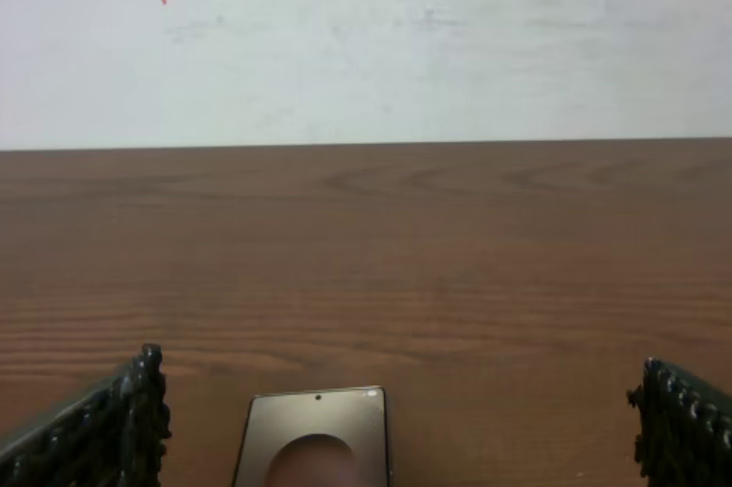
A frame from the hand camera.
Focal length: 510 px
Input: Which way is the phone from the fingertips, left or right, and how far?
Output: left 0.053 m
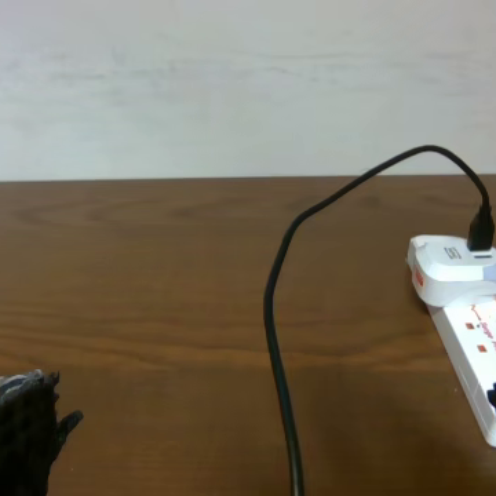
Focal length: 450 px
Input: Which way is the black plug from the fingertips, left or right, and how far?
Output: right 0.159 m
